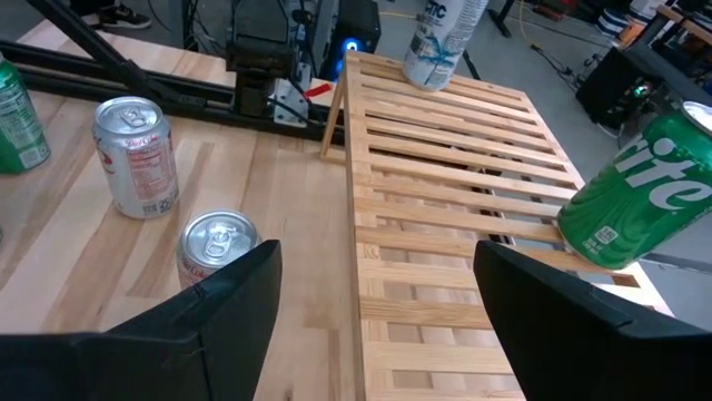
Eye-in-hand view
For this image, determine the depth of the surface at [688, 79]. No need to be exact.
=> 110 in
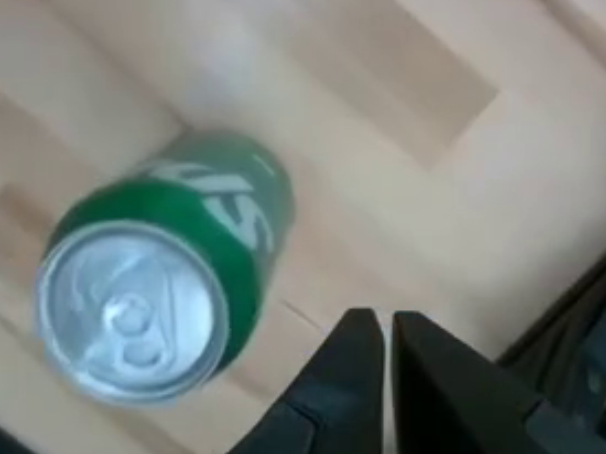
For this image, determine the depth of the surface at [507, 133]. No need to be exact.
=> 11 in
